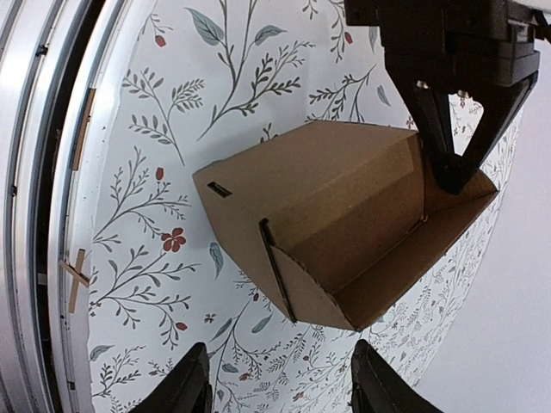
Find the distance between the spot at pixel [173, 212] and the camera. About 0.195 m from the camera.
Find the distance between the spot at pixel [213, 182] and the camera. About 0.167 m from the camera.
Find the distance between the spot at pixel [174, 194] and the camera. About 0.192 m from the camera.
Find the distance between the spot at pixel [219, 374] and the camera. About 0.260 m from the camera.
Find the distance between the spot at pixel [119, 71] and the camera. About 0.158 m from the camera.
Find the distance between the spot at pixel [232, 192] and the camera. About 0.145 m from the camera.
